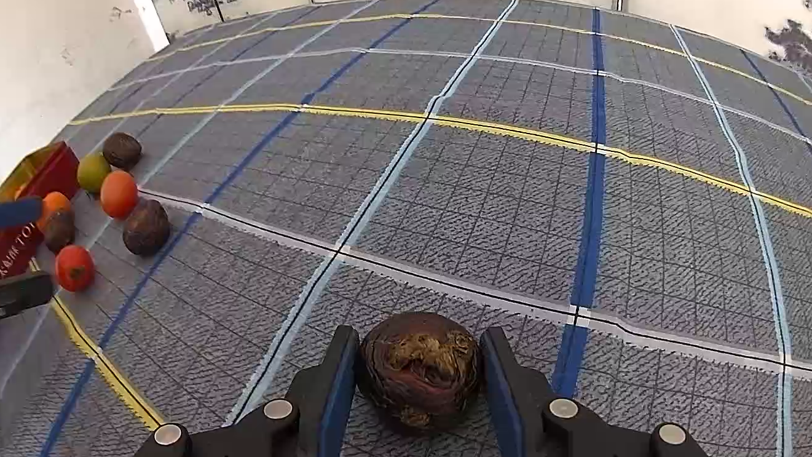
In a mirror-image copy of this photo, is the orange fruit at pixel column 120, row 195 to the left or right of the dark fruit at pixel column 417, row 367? right
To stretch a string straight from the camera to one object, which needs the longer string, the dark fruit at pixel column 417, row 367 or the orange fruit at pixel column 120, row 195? the orange fruit
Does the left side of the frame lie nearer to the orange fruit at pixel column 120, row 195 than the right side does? yes
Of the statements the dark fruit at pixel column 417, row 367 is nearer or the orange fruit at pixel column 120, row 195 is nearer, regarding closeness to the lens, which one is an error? the orange fruit is nearer
